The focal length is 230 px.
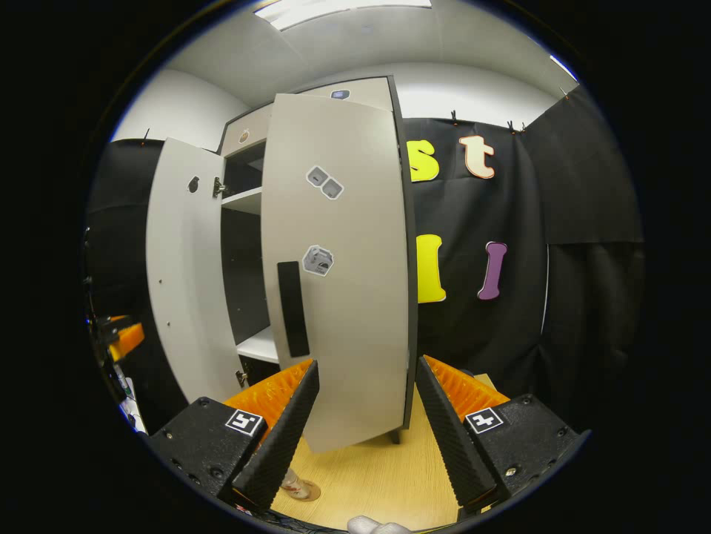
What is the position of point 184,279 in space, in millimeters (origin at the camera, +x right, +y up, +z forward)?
(-395, -22, 392)

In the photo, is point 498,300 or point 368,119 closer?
point 368,119

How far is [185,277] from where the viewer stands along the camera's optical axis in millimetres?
397

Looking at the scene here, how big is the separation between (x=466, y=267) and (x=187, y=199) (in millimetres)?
999

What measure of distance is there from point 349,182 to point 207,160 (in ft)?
1.390

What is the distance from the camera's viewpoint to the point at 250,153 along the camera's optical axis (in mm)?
493

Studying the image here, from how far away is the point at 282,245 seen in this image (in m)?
0.316

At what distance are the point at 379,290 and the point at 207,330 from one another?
0.441 m

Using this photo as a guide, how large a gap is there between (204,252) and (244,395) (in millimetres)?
507

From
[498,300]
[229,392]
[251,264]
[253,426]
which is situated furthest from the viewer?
[498,300]

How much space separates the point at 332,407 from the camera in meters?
0.346

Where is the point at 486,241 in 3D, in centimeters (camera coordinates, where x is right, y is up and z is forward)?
(55.1, 13.4, 81.9)

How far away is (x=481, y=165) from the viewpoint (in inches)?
30.73

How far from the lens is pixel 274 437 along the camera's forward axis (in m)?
0.058

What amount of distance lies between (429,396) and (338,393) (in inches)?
12.46

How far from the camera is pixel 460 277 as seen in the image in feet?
2.823

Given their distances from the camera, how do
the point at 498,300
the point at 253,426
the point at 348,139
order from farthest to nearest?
the point at 498,300, the point at 348,139, the point at 253,426

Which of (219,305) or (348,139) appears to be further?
(219,305)

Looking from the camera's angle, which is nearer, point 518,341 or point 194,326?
point 194,326

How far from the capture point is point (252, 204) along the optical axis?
0.541m

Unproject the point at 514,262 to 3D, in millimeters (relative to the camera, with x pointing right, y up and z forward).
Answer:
(694, 42, 794)

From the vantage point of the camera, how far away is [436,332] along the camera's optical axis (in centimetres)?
89.8

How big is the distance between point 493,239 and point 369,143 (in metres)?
0.731
